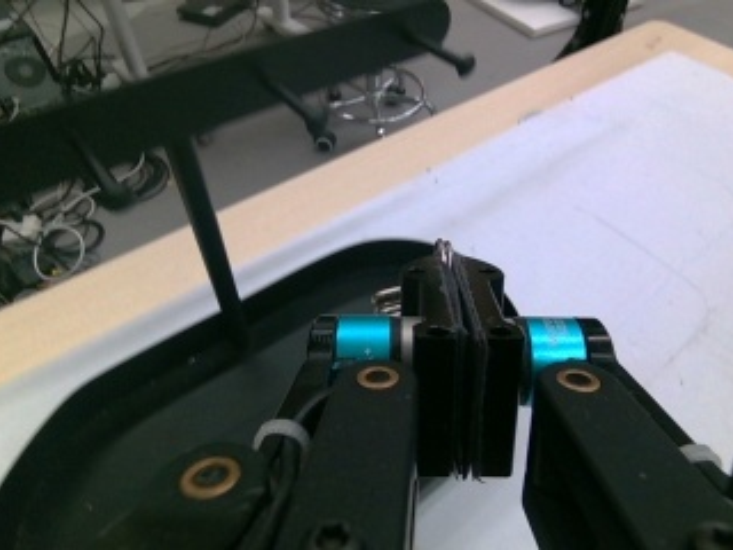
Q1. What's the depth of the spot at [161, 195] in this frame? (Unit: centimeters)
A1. 139 centimeters

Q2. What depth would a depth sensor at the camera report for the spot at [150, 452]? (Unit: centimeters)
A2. 28 centimeters

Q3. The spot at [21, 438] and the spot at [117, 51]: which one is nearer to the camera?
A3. The spot at [21, 438]

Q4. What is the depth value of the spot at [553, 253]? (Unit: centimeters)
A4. 37 centimeters

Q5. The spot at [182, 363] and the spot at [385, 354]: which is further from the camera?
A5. The spot at [182, 363]

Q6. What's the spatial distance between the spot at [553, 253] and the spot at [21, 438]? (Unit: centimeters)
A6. 36 centimeters

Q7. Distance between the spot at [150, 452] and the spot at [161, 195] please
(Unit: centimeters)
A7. 123 centimeters

